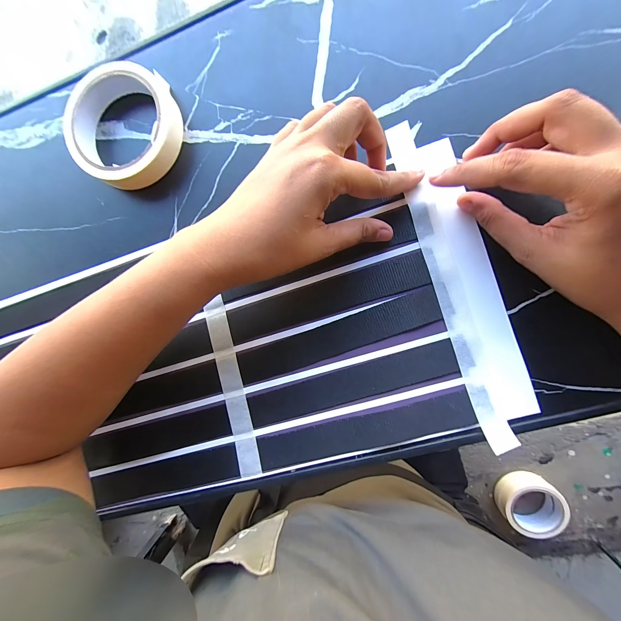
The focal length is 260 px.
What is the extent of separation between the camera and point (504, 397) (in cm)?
18.9

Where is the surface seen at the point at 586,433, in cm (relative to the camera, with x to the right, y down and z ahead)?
(49.2, 21.9, 46.8)

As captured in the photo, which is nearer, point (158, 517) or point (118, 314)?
point (118, 314)

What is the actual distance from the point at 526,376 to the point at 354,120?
0.208m

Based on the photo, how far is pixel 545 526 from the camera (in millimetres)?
458

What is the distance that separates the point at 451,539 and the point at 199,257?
248 mm

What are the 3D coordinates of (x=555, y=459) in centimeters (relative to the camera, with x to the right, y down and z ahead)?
(44.5, 27.1, 47.7)

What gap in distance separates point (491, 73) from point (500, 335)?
19.1cm

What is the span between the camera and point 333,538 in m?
0.193

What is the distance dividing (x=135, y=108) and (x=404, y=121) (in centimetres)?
23.1

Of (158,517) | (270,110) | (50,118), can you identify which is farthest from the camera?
(158,517)

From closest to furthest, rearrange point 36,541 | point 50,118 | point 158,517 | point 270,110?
1. point 36,541
2. point 270,110
3. point 50,118
4. point 158,517

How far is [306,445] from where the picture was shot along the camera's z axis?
0.209 m

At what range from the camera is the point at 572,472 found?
0.475m

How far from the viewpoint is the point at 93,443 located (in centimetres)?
23.7

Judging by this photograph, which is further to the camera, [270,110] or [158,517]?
[158,517]

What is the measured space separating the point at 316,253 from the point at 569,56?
0.229 meters

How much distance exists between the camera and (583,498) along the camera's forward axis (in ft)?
1.549

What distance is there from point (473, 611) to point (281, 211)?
241mm

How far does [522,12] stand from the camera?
189mm

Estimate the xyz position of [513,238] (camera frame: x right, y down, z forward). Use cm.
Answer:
(13.1, -4.7, 16.9)

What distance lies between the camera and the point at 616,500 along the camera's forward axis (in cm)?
46.3

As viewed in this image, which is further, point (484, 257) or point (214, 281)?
point (484, 257)
